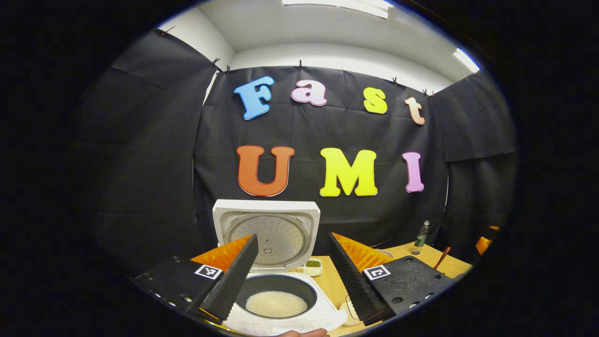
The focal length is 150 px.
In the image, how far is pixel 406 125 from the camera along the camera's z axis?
0.795 metres

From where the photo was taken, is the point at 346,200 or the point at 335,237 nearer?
the point at 335,237

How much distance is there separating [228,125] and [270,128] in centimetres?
25.6

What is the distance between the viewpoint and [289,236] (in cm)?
29.9

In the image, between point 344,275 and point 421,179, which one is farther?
point 421,179

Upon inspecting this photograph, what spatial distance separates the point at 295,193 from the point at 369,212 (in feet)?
1.470

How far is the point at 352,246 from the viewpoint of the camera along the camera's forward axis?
0.112 metres

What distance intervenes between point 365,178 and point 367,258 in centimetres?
76.9

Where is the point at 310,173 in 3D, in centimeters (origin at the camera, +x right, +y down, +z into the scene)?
(5.7, 2.1, 78.5)

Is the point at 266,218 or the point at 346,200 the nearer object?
the point at 266,218

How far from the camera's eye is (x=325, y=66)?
827 millimetres

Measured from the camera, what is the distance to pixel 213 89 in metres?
0.751

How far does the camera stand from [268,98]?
31.45 inches

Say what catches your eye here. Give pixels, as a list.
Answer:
- inner pot (276, 292)

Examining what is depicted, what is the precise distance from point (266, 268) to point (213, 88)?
3.799ft

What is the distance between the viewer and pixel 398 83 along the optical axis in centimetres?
83.3

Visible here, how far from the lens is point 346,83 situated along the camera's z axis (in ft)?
2.687

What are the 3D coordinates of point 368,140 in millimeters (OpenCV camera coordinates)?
(412, -202, 809)
